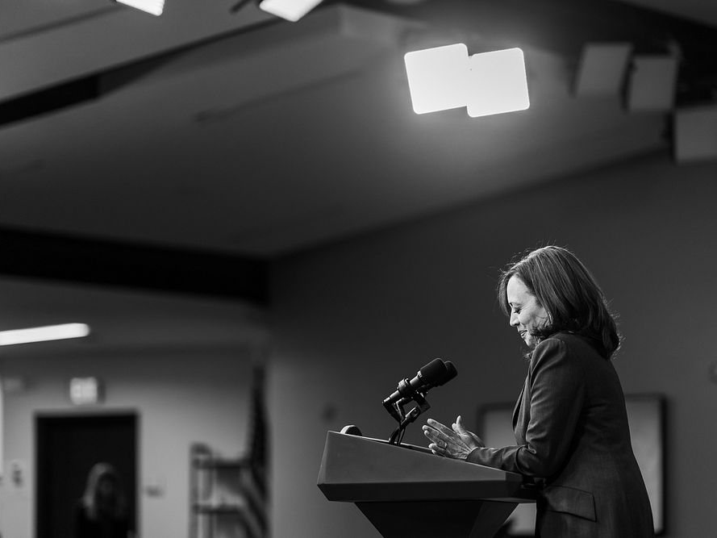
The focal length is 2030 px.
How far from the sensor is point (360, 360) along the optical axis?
562 inches

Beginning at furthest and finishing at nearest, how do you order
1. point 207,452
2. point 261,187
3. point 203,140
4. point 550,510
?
1. point 207,452
2. point 261,187
3. point 203,140
4. point 550,510

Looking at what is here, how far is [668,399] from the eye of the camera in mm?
10593

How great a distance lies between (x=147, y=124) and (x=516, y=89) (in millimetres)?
2830

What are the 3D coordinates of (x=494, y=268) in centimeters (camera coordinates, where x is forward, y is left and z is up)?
(1253, -84, 0)

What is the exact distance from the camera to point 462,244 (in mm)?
13034

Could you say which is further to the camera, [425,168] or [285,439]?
[285,439]

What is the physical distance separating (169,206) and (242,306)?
3.08 m

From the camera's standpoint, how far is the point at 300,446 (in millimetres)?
15145

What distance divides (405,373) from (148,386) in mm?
5905

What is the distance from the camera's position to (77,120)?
9.07 metres

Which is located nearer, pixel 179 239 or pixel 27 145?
pixel 27 145

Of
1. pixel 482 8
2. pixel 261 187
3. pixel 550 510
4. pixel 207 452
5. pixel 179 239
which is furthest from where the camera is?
pixel 207 452

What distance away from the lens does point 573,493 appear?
362cm

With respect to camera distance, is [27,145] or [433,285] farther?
[433,285]

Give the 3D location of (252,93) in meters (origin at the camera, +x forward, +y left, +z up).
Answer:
(8.98, 0.47, 0.78)

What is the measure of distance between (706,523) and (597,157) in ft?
7.56

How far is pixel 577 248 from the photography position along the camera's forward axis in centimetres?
1168

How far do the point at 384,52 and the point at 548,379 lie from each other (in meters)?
4.81

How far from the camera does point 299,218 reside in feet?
44.1

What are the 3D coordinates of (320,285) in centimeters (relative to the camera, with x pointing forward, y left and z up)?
(1503, 28, -13)

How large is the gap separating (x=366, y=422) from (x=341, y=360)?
0.76m

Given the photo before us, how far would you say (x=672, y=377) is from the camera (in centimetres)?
1060
